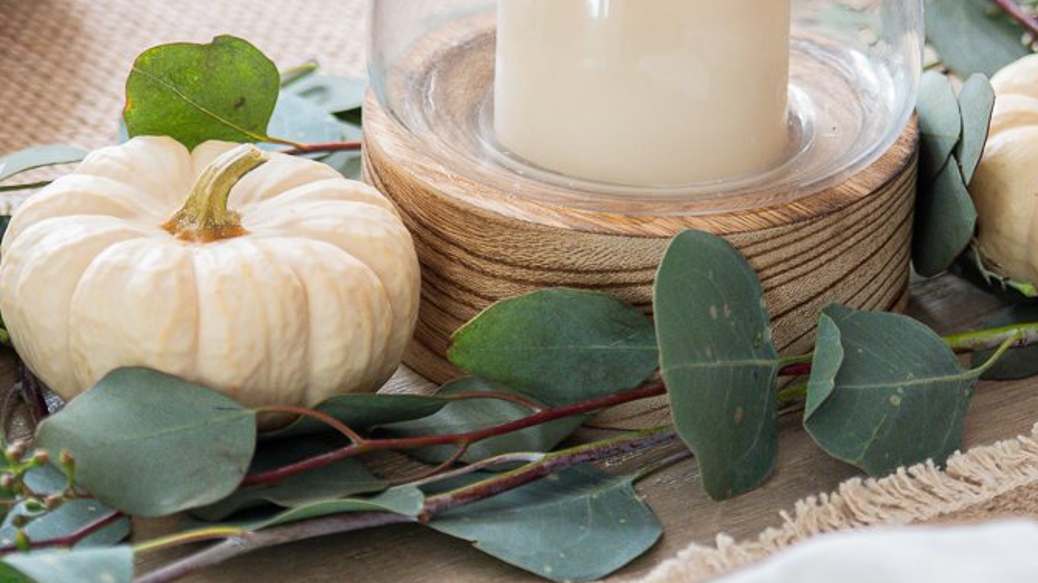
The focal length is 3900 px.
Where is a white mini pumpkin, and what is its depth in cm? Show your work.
Pixel: (211, 273)
Edge pixels: (3, 256), (417, 284)
Apparent size = √((417 − 3)² + (284 − 256)²) = 415 px
Physical size ≈ 9.4 cm
Depth = focal length × physical size / apparent size = 3900 × 9.4 / 415 = 88.3 cm
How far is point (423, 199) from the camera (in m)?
0.93
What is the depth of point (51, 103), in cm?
108.2
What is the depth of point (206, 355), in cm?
87.5
